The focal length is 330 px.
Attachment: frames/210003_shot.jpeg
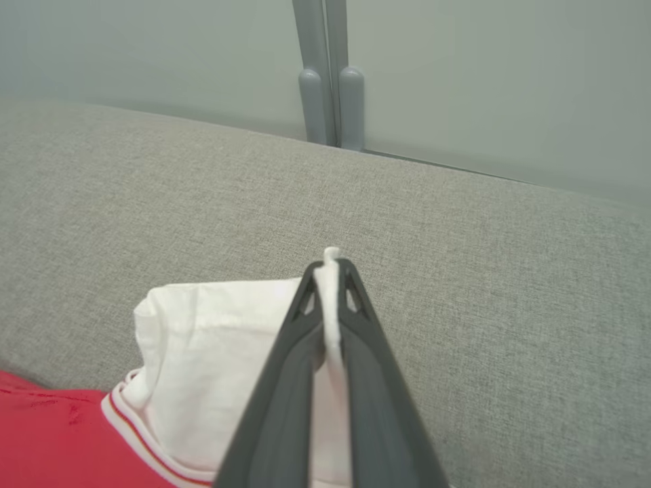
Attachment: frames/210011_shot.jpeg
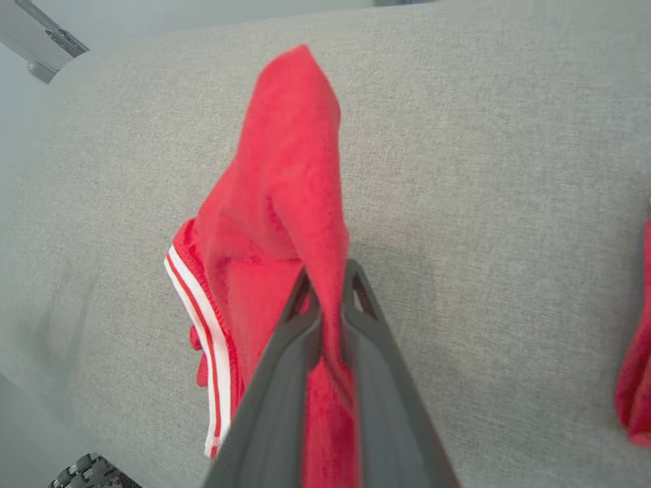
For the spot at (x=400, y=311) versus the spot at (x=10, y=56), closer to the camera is the spot at (x=400, y=311).
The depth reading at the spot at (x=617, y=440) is 17.1 cm.
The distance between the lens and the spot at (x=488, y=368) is 19.8 cm.
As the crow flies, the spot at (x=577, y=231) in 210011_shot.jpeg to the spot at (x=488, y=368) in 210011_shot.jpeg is 9.9 cm.
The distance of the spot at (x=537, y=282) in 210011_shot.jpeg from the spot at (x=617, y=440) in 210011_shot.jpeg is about 8.9 cm.
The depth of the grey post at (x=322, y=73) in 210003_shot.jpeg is 52.4 cm.
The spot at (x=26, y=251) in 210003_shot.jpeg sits 22.4 cm from the camera.
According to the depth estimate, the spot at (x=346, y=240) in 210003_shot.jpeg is 21.8 cm from the camera.
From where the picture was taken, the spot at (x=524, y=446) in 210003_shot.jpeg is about 15.5 cm away.
